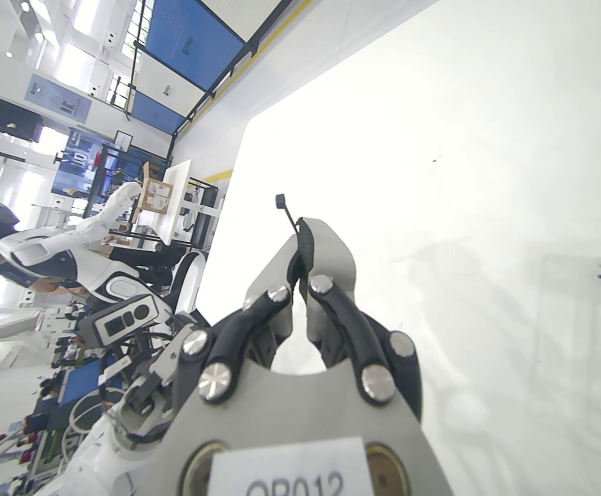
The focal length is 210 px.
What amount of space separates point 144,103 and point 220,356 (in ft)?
16.547

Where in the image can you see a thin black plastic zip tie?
[281, 200]

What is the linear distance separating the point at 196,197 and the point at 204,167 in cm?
74.4

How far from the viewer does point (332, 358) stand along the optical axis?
0.268 feet

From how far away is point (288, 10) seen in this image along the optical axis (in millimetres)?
2116

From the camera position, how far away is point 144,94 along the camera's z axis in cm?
337.3

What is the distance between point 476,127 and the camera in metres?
0.210

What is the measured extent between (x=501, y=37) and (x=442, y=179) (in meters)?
0.149

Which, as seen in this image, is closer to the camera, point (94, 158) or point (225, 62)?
point (225, 62)

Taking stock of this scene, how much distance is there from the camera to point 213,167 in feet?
9.170

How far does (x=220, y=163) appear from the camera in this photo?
2.653 metres

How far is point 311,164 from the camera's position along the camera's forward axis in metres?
0.383

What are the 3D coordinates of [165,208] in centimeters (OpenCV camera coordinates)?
(-115.4, -18.3, 159.7)

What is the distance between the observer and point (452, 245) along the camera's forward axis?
20.6 centimetres

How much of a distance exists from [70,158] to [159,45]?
261.2cm

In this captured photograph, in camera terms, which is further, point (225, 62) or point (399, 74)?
point (225, 62)

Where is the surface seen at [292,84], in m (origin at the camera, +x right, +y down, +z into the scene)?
(-0.208, -1.287, 1.815)

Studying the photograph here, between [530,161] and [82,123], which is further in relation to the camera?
[82,123]
